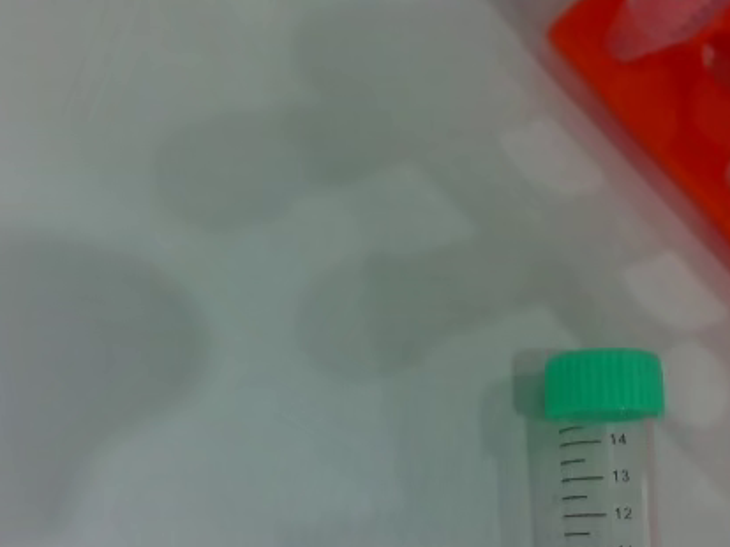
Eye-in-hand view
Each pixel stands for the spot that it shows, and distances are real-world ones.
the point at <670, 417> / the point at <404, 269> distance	6 cm
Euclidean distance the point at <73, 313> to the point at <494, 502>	8 cm
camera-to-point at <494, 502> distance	19 cm
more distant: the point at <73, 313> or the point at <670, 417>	the point at <670, 417>
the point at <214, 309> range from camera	18 cm
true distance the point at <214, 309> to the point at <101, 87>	4 cm
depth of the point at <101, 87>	18 cm
